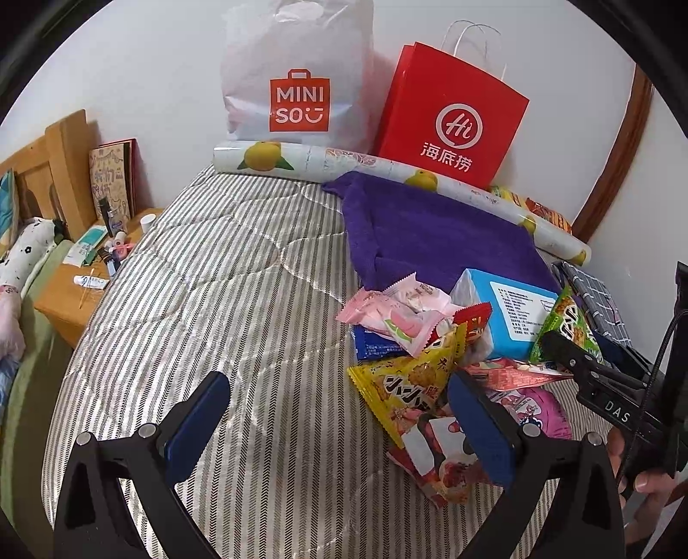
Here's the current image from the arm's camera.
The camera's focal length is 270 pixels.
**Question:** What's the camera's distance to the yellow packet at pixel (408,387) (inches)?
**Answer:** 6.3 in

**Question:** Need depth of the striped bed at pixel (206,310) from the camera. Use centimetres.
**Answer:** 20.6 cm

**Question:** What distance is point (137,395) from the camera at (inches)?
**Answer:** 5.6 in

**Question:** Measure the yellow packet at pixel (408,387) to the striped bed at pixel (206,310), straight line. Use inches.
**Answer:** 6.8 in

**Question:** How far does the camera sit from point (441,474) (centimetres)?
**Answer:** 10.5 cm

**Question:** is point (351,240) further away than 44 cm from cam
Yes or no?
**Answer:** no

